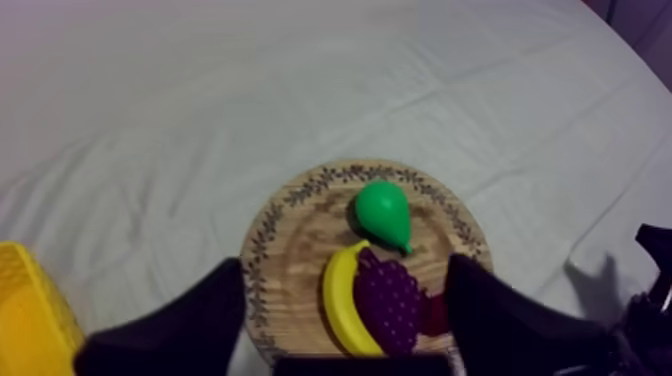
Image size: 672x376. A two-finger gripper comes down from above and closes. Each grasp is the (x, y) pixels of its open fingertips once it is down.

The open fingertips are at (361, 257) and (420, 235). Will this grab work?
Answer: No

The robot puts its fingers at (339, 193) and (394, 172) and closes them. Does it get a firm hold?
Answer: No

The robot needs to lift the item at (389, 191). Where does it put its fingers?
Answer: [[353, 230], [412, 212]]

